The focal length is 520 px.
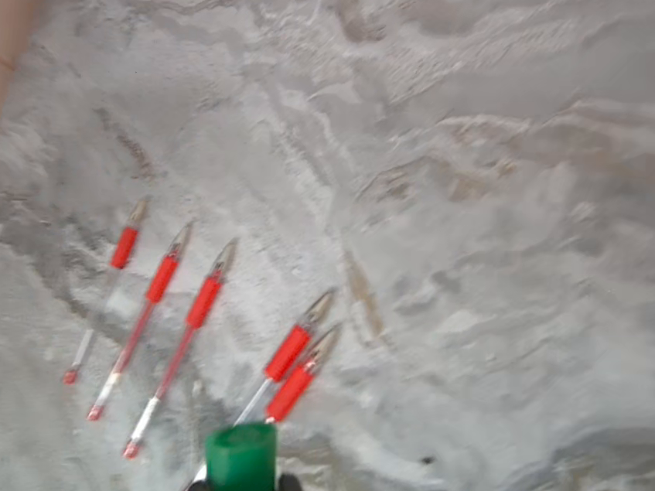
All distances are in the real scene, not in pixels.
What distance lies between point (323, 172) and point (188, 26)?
207 mm

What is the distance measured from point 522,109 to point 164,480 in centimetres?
26.8

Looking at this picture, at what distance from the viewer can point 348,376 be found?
264 mm

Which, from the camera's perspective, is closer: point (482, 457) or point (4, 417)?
point (482, 457)

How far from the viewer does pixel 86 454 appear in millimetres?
337

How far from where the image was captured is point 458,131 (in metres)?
0.271

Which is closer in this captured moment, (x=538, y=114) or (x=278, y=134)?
(x=538, y=114)

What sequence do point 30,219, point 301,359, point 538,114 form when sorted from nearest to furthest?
point 538,114
point 301,359
point 30,219

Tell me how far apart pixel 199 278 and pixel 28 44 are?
458mm

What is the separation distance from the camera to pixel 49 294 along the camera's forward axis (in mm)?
408

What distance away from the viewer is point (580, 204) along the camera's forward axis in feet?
0.772

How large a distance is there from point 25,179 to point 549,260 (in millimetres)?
476

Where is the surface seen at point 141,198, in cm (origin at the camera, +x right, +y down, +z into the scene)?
(-14.7, -3.4, 38.3)

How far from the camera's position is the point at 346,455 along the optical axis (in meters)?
0.254

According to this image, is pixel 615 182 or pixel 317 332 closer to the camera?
pixel 615 182

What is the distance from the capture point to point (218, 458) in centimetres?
8.4

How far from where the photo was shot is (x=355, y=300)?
0.896 feet

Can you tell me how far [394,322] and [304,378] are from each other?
2.12 inches

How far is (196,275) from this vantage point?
0.332 meters

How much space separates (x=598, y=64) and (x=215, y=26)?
271mm

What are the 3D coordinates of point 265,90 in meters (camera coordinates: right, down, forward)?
(-0.045, -0.099, 0.346)

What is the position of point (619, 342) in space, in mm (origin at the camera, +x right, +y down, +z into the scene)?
(106, 33, 216)

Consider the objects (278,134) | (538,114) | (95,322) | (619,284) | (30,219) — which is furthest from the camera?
(30,219)
